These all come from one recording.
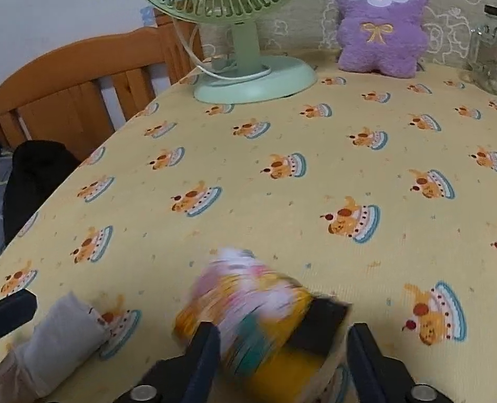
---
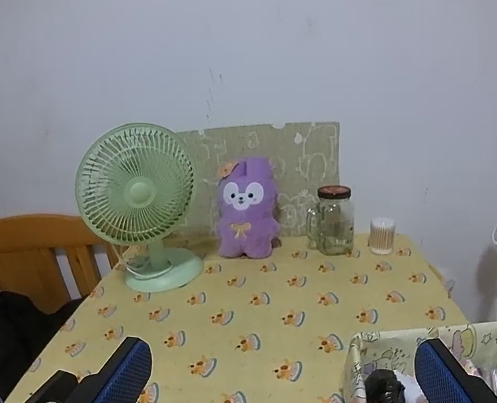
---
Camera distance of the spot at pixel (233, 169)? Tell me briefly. Somewhere near 74.0 cm.
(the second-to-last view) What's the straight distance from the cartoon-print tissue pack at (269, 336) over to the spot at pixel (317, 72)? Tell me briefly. About 44.3 cm, straight-line.
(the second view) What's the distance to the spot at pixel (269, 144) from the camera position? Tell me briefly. The spot at pixel (269, 144) sits about 75.4 cm away.
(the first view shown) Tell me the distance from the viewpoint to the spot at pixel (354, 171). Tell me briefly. I'd say 24.4 cm.
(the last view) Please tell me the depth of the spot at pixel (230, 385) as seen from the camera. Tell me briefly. Maybe 36.1 cm.
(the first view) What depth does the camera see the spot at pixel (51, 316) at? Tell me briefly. Maybe 15.1 cm.
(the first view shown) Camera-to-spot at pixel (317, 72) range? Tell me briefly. It's roughly 46.6 cm from the lens.
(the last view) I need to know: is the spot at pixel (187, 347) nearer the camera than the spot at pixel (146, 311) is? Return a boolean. True
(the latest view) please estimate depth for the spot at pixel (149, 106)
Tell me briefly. The camera is 75.3 cm from the spot at pixel (149, 106).
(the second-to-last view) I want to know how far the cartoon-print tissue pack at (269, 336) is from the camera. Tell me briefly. 11.4 cm.
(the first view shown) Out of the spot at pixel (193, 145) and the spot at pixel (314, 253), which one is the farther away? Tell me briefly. The spot at pixel (193, 145), I'd say.
